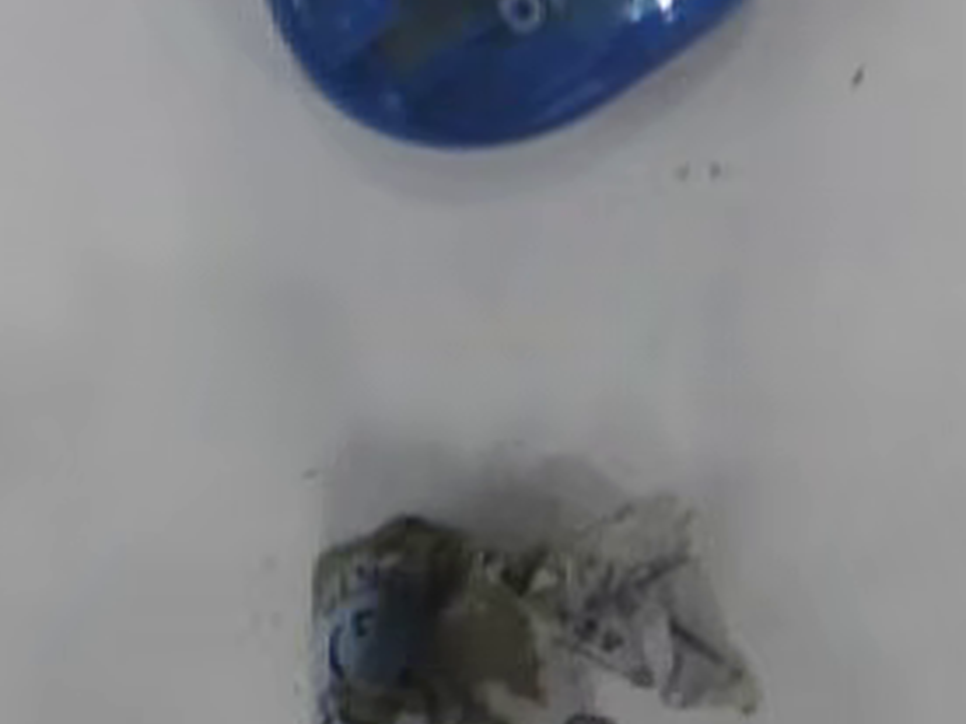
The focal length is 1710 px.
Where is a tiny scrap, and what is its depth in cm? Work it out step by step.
Location: (463, 652)
Endpoints: (320, 718), (753, 682)
Size in pixels = sqrt((753 - 320)**2 + (718 - 682)**2) = 434 px
Real size ~ 4.0 cm
Depth = focal length * real size / size in pixels = 1710 * 4.0 / 434 = 15.8 cm
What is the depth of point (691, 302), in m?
0.165
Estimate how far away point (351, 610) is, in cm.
15.5
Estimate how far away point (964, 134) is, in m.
0.161
